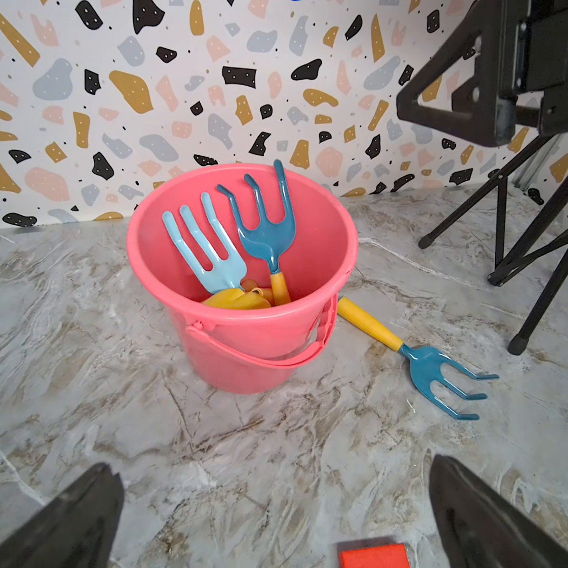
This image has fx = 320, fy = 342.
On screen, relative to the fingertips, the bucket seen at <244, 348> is higher.
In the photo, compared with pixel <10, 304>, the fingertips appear lower.
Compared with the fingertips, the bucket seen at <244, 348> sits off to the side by 3 centimetres left.
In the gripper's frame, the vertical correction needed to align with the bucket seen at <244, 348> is 7 centimetres down.
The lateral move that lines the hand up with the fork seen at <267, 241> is 1 centimetre left.
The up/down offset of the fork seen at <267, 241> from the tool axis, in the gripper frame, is 3 centimetres down.
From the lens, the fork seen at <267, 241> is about 38 centimetres away.
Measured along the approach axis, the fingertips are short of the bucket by 16 centimetres.
